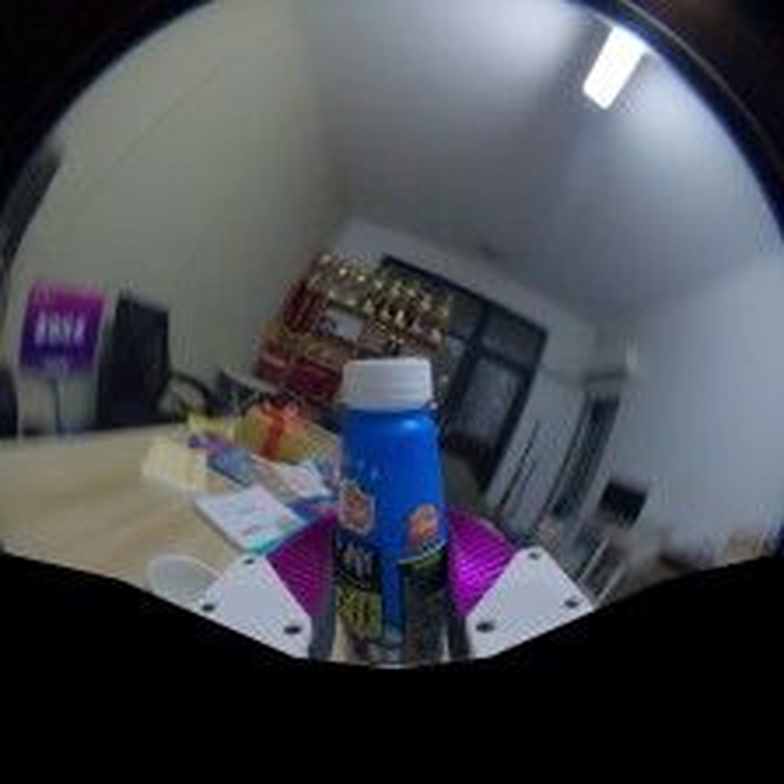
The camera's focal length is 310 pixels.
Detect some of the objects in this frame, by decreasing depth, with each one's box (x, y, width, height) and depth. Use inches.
- gold trophy: [364, 270, 24, 45], 132.1 in
- gold trophy: [378, 280, 24, 42], 131.0 in
- gold trophy: [308, 252, 24, 38], 131.0 in
- wooden display shelf: [266, 287, 175, 133], 130.3 in
- white air conditioner: [584, 346, 53, 53], 113.0 in
- black monitor: [595, 480, 53, 45], 78.2 in
- gold gift box: [234, 406, 78, 60], 31.2 in
- white booklet: [266, 458, 66, 39], 29.6 in
- white booklet: [196, 486, 108, 64], 18.1 in
- white cup: [147, 553, 70, 56], 6.5 in

